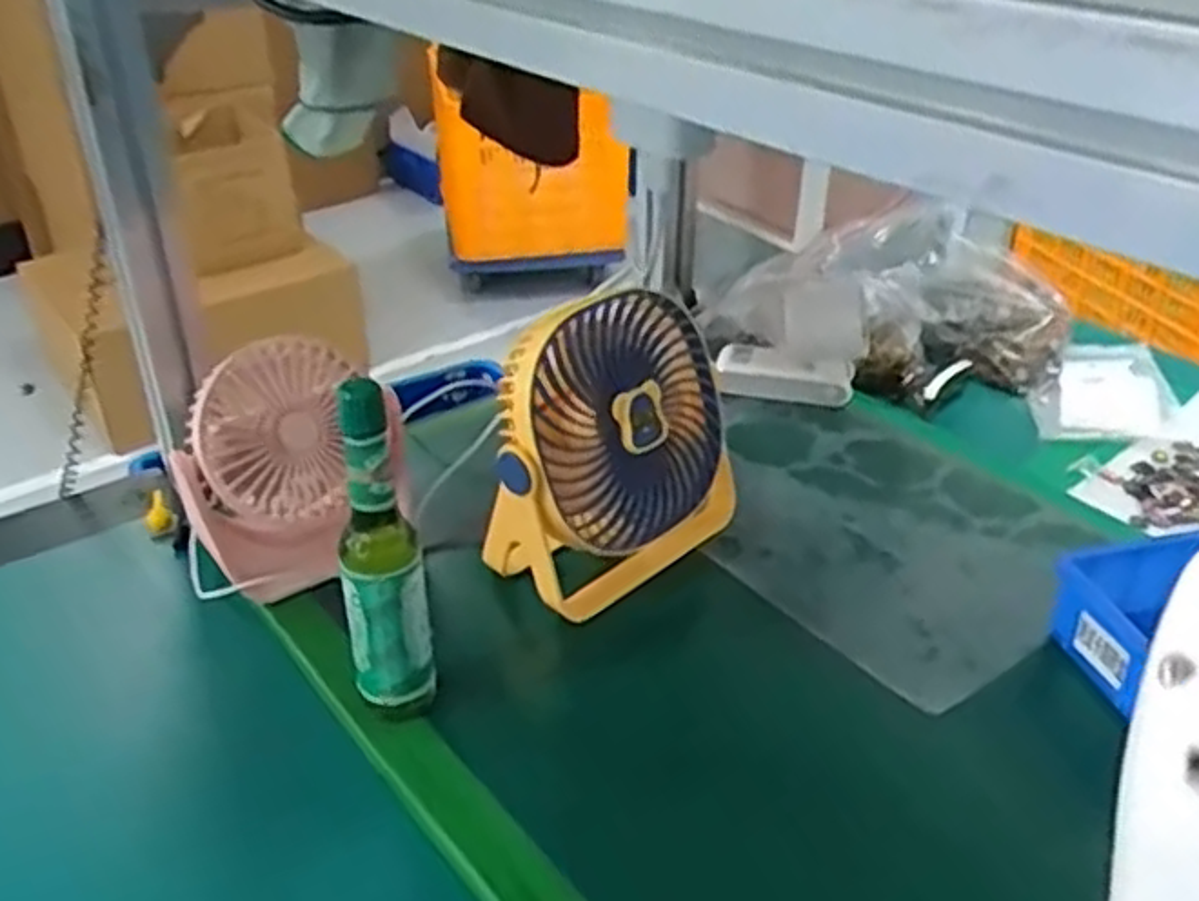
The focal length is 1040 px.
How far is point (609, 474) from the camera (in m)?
0.586
